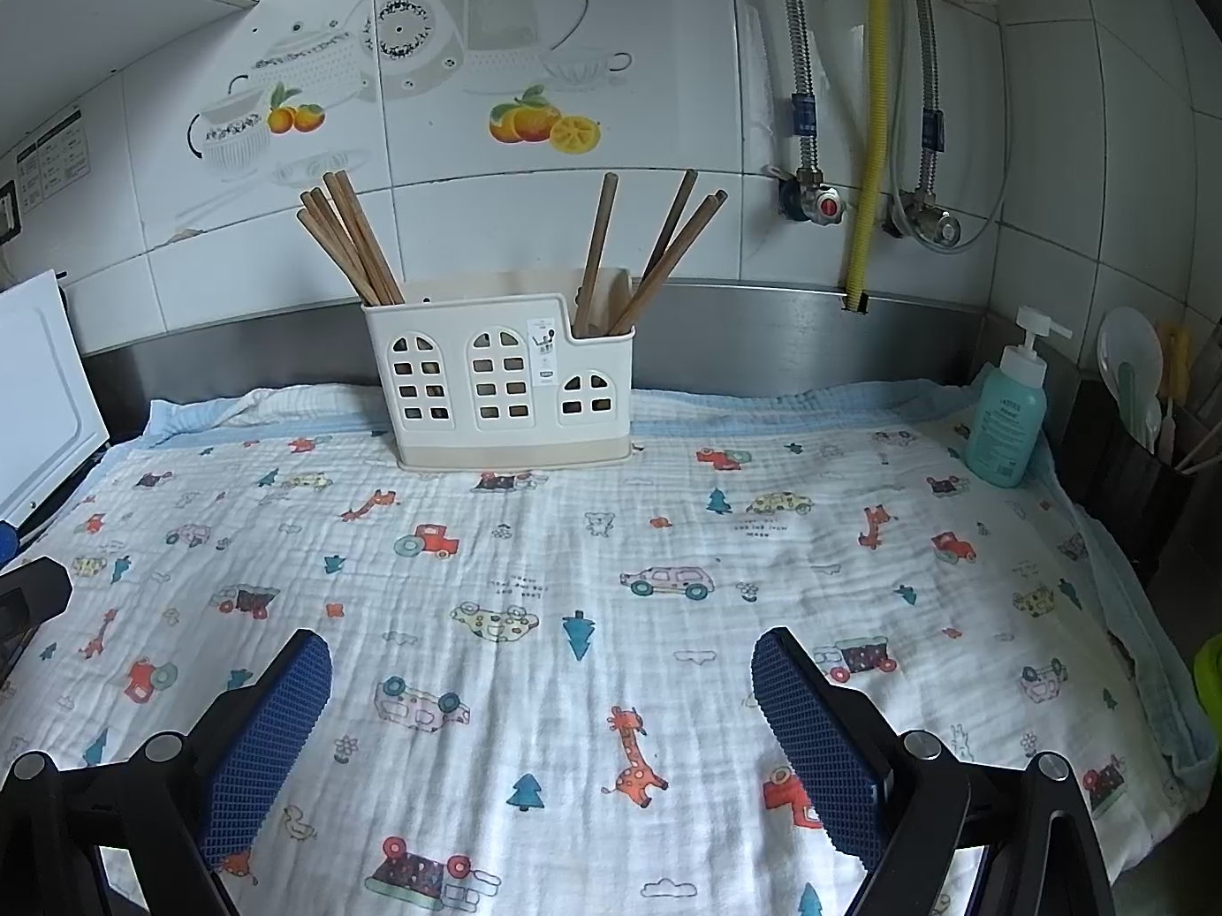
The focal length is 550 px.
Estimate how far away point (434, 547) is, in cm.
36.1
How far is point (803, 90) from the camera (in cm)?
33.6
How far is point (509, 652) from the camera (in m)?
0.28
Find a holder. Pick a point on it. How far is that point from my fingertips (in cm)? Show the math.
Where the fingertips would meet: at (542, 634), depth ≈ 12.9 cm
Holder: at (500, 379), depth ≈ 38.7 cm
Forward = object depth - fingertip depth = 38.7 - 12.9 = 25.8 cm
Right of the fingertips ≈ -2.8 cm
Down from the fingertips ≈ -11.2 cm
Straight-line distance = √(forward² + right² + down²) = √(25.8² + (-2.8)² + (-11.2)²) = 28.3 cm
